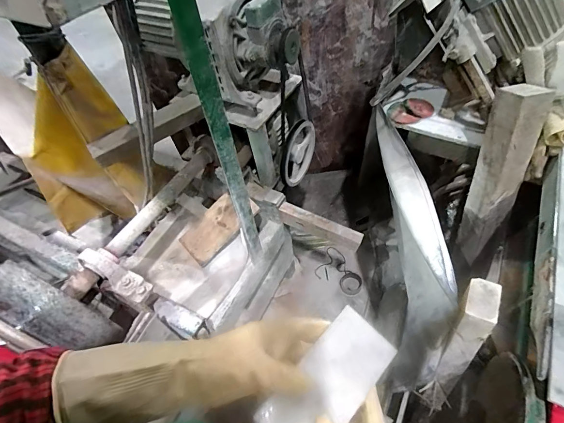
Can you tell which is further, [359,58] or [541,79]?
[359,58]

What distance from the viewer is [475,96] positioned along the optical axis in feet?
2.630

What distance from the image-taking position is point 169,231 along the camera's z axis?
1081 millimetres

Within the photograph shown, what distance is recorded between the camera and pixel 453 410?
38.37 inches

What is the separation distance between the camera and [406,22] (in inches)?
34.81

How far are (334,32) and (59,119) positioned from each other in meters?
0.846

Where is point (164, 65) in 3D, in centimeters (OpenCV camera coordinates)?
(-37.3, -47.3, 110.7)

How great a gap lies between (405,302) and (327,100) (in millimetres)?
839

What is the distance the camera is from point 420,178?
79.0 centimetres

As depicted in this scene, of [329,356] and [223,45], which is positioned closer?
[329,356]

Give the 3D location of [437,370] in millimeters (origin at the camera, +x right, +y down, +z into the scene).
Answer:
(334, 338, 672)

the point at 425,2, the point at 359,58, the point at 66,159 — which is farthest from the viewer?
the point at 359,58

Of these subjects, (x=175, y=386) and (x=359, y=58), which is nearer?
(x=175, y=386)

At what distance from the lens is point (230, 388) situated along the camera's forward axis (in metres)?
0.338

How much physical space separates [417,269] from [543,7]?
677 mm

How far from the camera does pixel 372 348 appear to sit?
359 mm

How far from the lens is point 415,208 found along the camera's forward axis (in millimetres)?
759

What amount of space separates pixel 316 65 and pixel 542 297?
1.013 m

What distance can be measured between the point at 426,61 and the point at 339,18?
1.053 ft

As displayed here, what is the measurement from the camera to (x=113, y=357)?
336mm

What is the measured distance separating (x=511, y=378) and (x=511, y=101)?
552 mm

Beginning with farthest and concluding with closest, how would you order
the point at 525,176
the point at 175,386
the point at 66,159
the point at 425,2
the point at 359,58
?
1. the point at 359,58
2. the point at 66,159
3. the point at 525,176
4. the point at 425,2
5. the point at 175,386

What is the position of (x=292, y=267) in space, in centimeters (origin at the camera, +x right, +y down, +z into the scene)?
(4.9, 23.8, 140.4)
